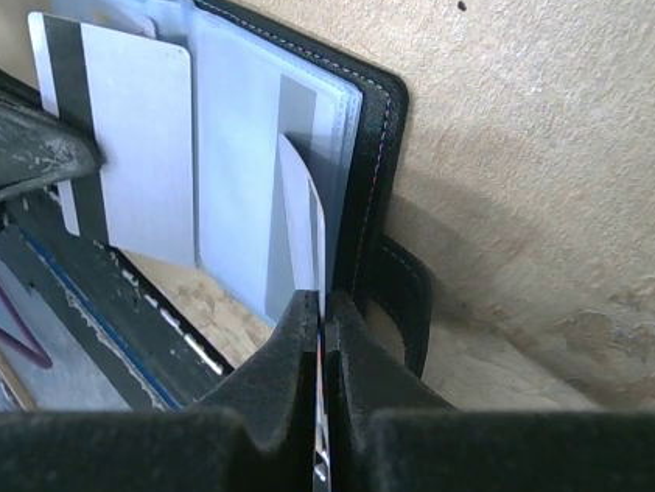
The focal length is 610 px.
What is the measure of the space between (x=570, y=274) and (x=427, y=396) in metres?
0.06

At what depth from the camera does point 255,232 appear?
18.6cm

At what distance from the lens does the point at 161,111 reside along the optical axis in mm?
187

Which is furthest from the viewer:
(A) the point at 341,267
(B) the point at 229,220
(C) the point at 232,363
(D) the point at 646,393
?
(C) the point at 232,363

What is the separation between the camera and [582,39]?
0.10m

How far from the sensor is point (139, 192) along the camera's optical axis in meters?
0.21

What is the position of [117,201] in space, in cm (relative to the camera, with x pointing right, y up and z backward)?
(-7.5, 1.6, -21.9)

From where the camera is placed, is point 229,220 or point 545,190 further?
point 229,220

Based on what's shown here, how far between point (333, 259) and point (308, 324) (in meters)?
0.05

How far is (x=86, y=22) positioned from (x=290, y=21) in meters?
0.09

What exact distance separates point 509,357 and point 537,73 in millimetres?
67

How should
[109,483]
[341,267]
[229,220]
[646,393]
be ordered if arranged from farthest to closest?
[229,220], [341,267], [646,393], [109,483]

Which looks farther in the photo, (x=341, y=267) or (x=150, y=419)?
(x=341, y=267)

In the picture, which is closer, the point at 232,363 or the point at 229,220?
the point at 229,220

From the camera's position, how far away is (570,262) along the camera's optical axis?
122mm

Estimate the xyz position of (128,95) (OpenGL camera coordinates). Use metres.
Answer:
(-0.062, 0.047, -0.188)

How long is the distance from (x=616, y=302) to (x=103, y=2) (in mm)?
167

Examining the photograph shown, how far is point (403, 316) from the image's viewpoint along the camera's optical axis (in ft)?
0.53

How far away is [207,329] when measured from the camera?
0.857ft

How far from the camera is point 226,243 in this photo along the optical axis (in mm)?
201

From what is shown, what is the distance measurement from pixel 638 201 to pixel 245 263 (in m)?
0.12

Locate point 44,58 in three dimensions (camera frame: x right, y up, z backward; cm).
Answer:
(-8.9, 5.9, -18.9)

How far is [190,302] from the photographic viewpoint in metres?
0.26
